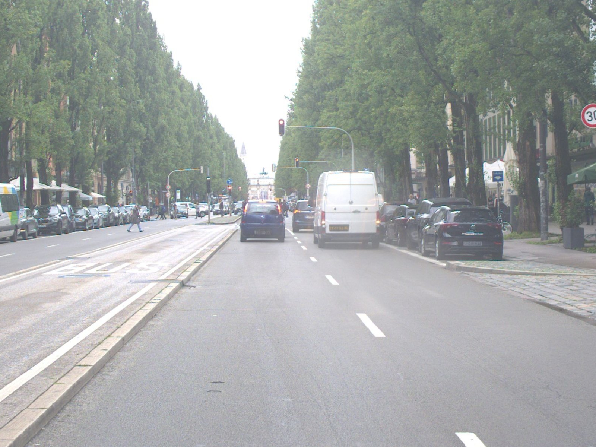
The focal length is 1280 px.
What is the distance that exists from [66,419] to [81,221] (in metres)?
62.9

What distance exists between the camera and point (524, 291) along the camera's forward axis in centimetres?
2164

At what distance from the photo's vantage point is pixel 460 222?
3306cm

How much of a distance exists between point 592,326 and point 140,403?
7915 millimetres

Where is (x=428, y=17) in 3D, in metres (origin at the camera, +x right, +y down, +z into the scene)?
(5.98, -9.36, 58.47)

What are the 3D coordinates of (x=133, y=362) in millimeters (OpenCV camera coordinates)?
(-1554, 1303, 12006)

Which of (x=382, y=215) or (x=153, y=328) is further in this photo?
(x=382, y=215)

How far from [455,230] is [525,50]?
10970 mm

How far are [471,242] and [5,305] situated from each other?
1760cm

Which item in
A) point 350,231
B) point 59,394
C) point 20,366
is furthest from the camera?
point 350,231

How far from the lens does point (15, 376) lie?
1051 cm

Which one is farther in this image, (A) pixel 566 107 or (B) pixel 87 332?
(A) pixel 566 107

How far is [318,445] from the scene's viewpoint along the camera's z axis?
8060 millimetres

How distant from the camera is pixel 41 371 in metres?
10.6

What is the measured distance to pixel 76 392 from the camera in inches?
375

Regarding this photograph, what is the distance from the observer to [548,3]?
4085 cm

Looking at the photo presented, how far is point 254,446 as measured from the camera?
796 centimetres

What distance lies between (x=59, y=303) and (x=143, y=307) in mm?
1402

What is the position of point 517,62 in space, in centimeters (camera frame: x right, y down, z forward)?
(639, -467, 3728)

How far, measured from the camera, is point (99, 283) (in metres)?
21.7

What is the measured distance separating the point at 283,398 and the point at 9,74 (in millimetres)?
61911

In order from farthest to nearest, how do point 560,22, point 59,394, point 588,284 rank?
1. point 560,22
2. point 588,284
3. point 59,394
